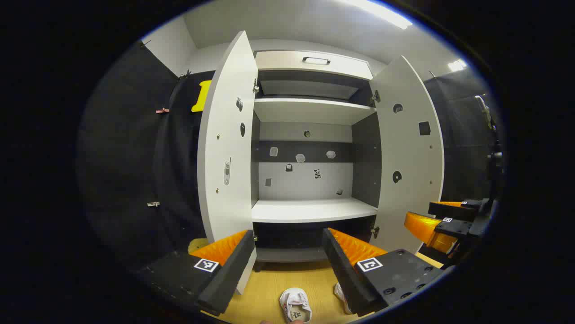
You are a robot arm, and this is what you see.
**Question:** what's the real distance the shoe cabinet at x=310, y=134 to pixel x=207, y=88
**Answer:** ~32.8 in

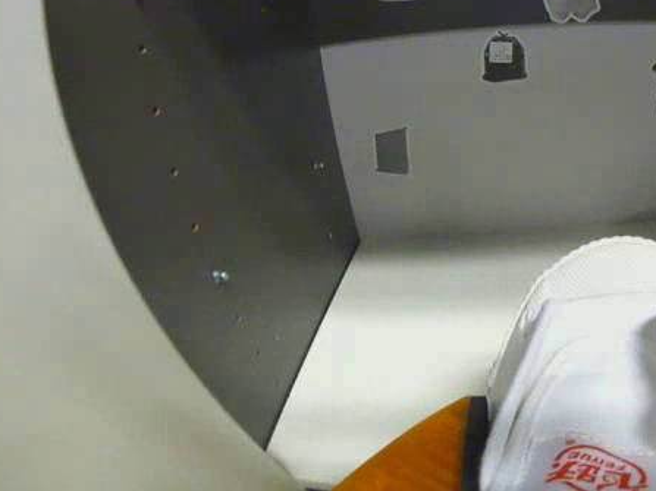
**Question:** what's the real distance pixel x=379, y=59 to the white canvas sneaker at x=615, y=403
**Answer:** ~13.4 in

